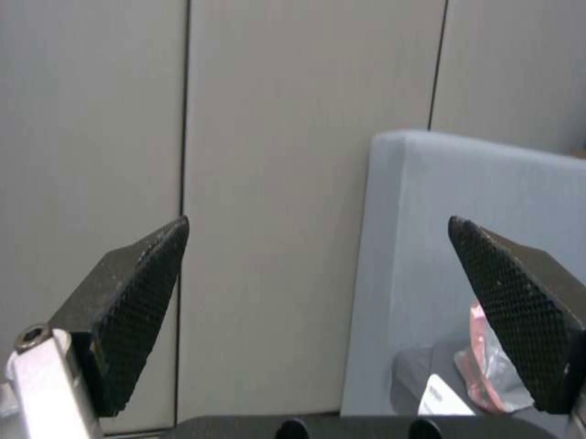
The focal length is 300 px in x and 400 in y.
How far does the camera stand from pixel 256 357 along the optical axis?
0.719 meters

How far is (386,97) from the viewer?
68.1cm

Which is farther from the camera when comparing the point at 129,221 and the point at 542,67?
the point at 542,67

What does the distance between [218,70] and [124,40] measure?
0.166m

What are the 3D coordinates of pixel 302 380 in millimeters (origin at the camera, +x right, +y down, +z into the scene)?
(23, 313, 767)

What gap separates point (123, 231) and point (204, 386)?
0.325m

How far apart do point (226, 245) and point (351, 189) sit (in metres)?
0.303

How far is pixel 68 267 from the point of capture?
0.574 meters

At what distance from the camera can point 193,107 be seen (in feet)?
1.902

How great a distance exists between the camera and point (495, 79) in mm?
750

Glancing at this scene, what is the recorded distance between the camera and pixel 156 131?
57.0cm

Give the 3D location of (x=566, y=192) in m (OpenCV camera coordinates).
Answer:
(0.580, -0.043, 0.626)

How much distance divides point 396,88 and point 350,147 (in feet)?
0.496

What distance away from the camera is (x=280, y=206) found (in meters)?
0.663

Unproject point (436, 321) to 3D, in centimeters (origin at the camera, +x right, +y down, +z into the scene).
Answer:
(28.0, 15.0, 58.0)

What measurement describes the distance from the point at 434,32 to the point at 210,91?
518 mm

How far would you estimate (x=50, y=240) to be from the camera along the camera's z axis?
556 millimetres

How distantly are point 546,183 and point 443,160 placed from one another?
9.98 inches

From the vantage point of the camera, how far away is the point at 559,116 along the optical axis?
0.821 m

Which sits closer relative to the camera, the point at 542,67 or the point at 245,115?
the point at 245,115
